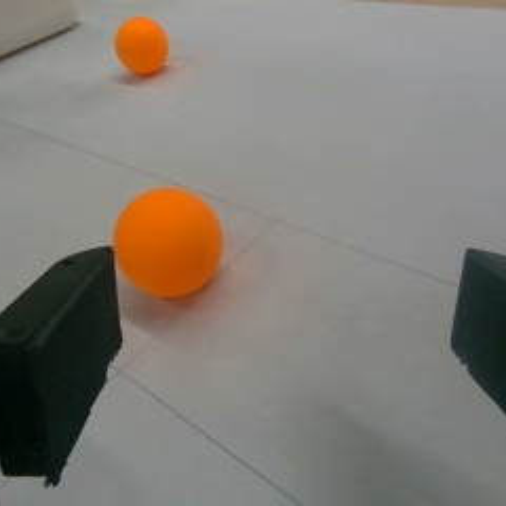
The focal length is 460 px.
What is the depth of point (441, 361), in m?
0.14
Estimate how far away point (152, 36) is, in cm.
33.5
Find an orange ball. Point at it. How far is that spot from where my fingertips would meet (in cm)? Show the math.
Where the fingertips would meet: at (280, 279), depth: about 11.2 cm
Orange ball: at (167, 230), depth: about 15.4 cm
Forward = object depth - fingertip depth = 15.4 - 11.2 = 4.2 cm
Right of the fingertips: about -3.4 cm
Down from the fingertips: about -1.4 cm
Straight-line distance = sqrt(forward^2 + right^2 + down^2) = sqrt(4.2^2 + (-3.4)^2 + (-1.4)^2) = 5.6 cm
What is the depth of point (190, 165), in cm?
25.0
